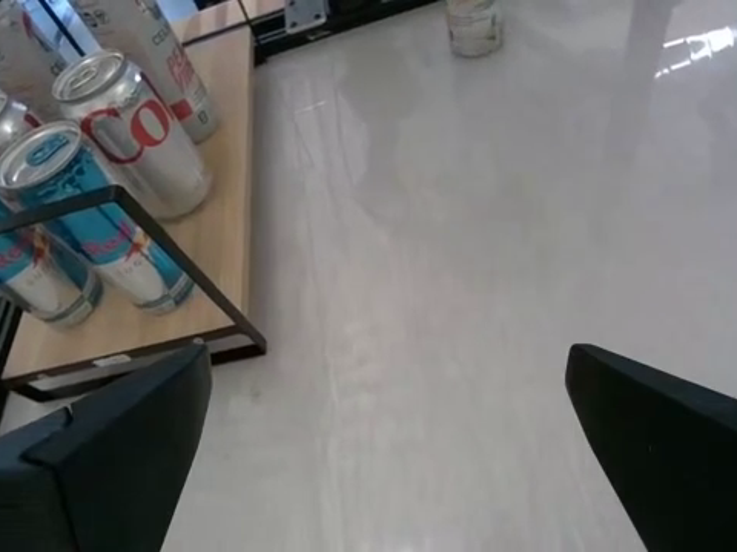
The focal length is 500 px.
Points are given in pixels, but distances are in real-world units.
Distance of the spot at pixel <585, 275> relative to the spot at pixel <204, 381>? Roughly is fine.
13 in
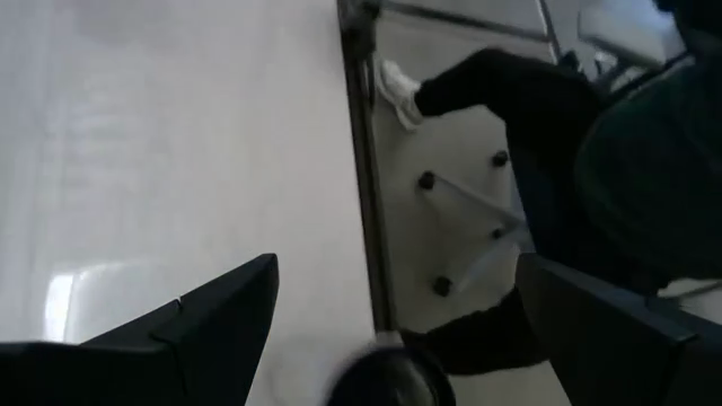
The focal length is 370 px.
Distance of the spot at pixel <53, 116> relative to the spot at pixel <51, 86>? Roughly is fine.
1 in
